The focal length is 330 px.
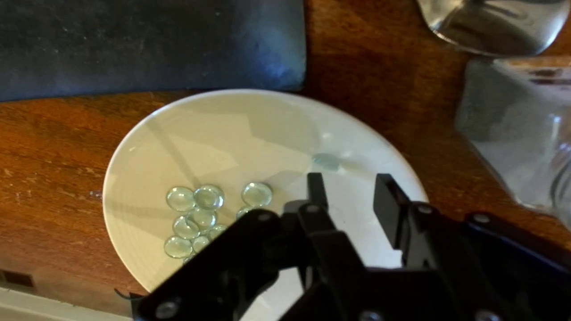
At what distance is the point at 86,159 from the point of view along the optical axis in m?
0.243

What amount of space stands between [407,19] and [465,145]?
84mm

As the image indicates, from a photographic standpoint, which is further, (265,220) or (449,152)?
(449,152)

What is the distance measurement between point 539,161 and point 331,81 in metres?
0.111

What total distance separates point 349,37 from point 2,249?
14.09 inches

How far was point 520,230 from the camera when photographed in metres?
0.114

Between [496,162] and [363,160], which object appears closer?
[496,162]

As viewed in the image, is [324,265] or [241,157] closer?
[324,265]

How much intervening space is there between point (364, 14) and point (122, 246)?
0.734 ft

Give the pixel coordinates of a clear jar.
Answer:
(512,133)

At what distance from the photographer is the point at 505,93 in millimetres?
135

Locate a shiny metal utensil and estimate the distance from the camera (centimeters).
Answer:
(494,26), 14.7 centimeters

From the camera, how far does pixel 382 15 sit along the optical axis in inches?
6.75

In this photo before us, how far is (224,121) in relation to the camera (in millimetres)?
191

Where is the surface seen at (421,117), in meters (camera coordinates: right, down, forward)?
(0.080, -0.027, 0.195)

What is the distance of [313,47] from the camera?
0.183m

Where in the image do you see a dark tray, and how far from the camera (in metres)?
(151,44), 0.177 metres

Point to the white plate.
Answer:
[200, 133]

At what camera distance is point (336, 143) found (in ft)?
0.626

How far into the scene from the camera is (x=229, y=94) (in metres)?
0.169

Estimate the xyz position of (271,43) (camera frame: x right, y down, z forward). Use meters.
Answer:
(-0.008, -0.062, 0.170)
